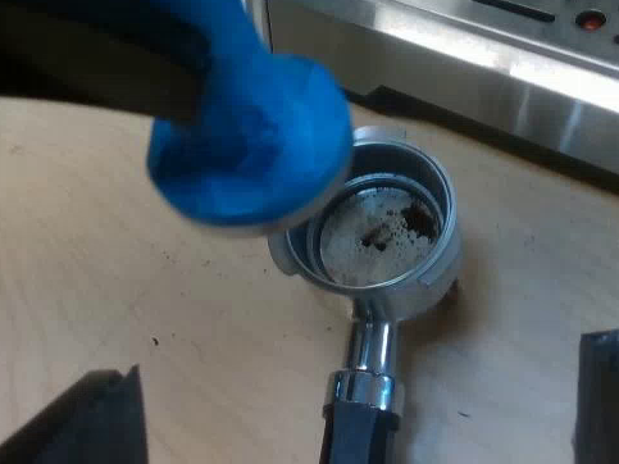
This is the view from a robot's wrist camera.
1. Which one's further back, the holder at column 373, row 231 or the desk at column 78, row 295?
the desk
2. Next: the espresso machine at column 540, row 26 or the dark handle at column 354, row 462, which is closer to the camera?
the dark handle
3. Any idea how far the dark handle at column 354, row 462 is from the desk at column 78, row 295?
about 0.163 metres
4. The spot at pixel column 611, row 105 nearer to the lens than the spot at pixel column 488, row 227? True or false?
true
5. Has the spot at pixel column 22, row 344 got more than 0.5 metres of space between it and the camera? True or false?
false
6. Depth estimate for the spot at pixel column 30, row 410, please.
about 0.323 metres
